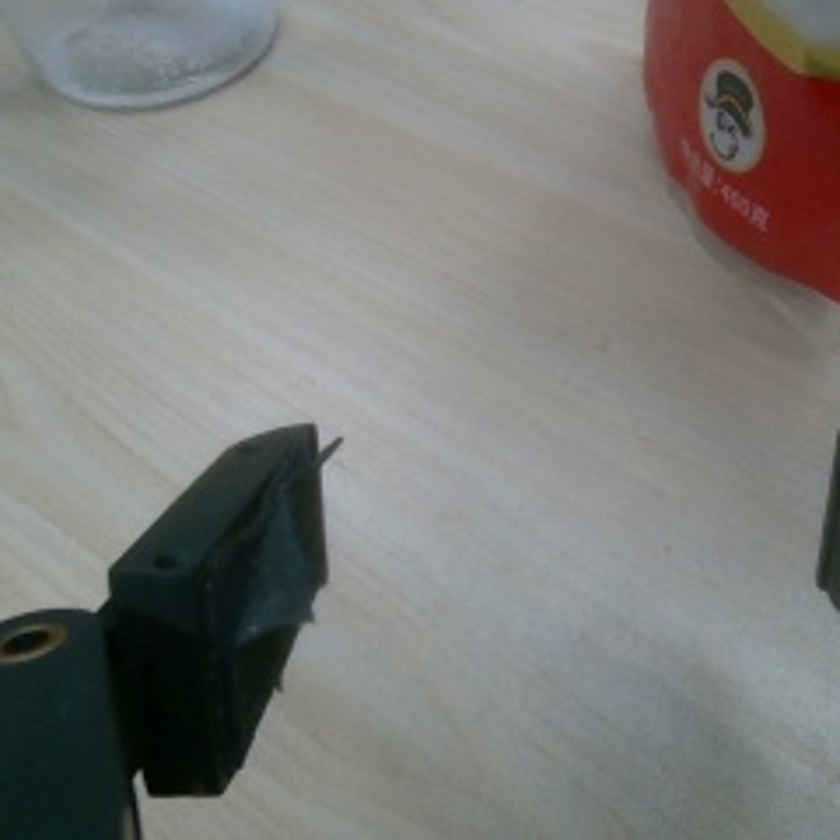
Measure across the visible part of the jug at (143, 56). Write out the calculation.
Actual size ≈ 6.9 cm
Opposite edges: (26, 56), (260, 56)
Size in pixels = 260 − 26 = 234 px
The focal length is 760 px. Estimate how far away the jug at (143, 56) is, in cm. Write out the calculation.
Depth = focal length × actual size / size in pixels = 760 × 6.9 / 234 = 22.4 cm
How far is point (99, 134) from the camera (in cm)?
22.7
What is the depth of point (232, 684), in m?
0.07
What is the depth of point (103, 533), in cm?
15.3
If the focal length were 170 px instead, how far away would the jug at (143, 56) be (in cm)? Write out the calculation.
Depth = focal length × actual size / size in pixels = 170 × 6.9 / 234 = 5.0 cm
